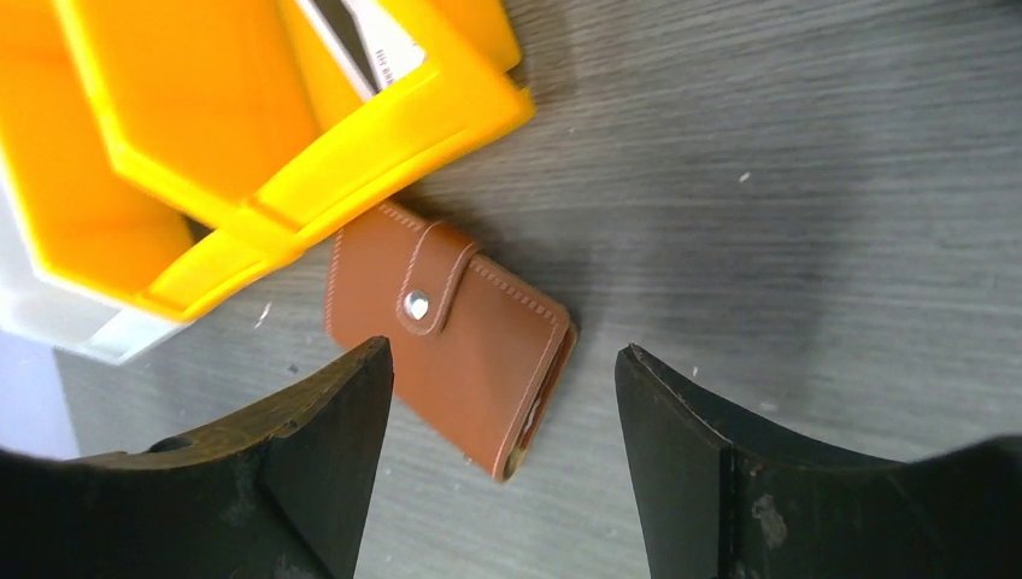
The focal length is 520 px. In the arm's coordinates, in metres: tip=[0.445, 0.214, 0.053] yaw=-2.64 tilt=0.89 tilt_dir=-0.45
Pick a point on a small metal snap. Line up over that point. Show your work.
Small metal snap: at (416, 300)
Going straight down, the gripper lands at: (539, 335)
Gap right in the picture ≈ -0.048 m
Gap up in the picture ≈ 0.006 m
Picture right, in the arm's axes = (cos(yaw), sin(yaw)) = (cos(-2.64), sin(-2.64)) = (-0.877, -0.481)
Picture up, in the arm's axes = (-sin(yaw), cos(yaw)) = (0.481, -0.877)
Move = gap right × picture right + gap up × picture up = -0.048 × (-0.877, -0.481) + 0.006 × (0.481, -0.877) = (0.045, 0.018) m
New position = tip + move = (0.445, 0.214) + (0.045, 0.018) = (0.490, 0.232) m
Distance to move = √(0.045² + 0.018²) = 0.048 m
Lined up to begin with (within 0.02 m)? 0.048 ≥ 0.02, so no
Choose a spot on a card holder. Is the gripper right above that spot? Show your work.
Card holder: at (483, 337)
Going straight down, the gripper lands at: (539, 335)
Gap right in the picture ≈ -0.022 m
Gap up in the picture ≈ -0.005 m
Picture right, in the arm's axes = (cos(yaw), sin(yaw)) = (cos(-2.64), sin(-2.64)) = (-0.877, -0.481)
Picture up, in the arm's axes = (-sin(yaw), cos(yaw)) = (0.481, -0.877)
Move = gap right × picture right + gap up × picture up = -0.022 × (-0.877, -0.481) + (-0.005) × (0.481, -0.877) = (0.017, 0.015) m
New position = tip + move = (0.445, 0.214) + (0.017, 0.015) = (0.462, 0.229) m
Distance to move = √(0.017² + 0.015²) = 0.023 m
Lined up (within 0.02 m)? 0.023 ≥ 0.02, so no
